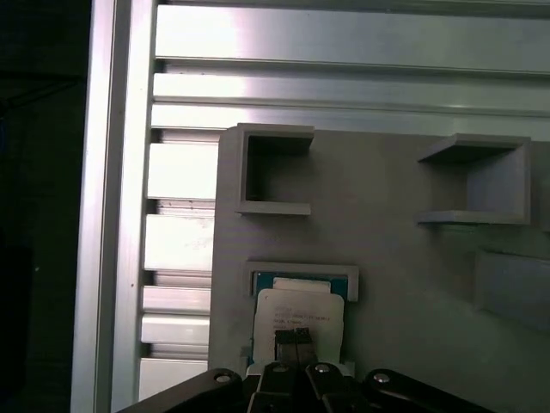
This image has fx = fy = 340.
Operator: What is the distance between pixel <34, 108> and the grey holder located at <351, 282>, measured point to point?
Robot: 120.9 cm
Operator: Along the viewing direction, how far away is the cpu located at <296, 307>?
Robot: 16.7 cm
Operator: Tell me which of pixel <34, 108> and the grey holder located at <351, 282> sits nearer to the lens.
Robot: The grey holder located at <351, 282>
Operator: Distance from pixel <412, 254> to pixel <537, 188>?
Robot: 7.8 cm
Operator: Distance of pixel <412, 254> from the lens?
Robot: 18.3 cm
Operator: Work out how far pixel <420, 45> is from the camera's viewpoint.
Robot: 19.3 cm
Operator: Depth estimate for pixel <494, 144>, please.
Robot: 14.7 cm
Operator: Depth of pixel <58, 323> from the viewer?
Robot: 102.3 cm
